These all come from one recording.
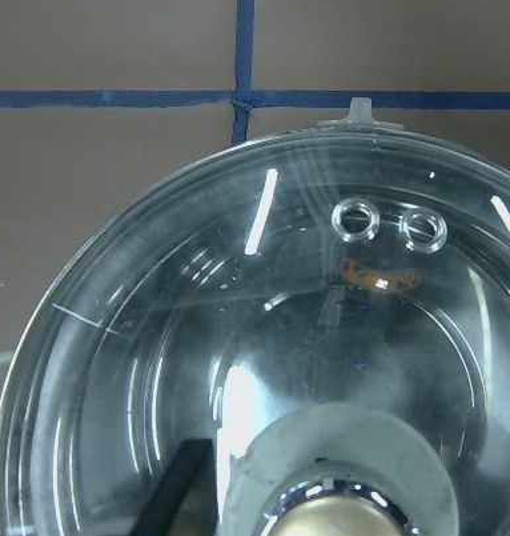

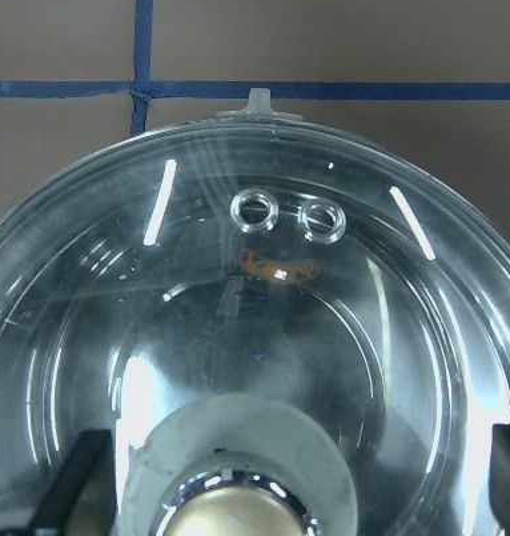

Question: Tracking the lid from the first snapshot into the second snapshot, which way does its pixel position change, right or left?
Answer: left

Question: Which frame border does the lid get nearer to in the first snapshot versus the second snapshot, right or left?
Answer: right

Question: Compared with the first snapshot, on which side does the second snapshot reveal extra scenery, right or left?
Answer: right

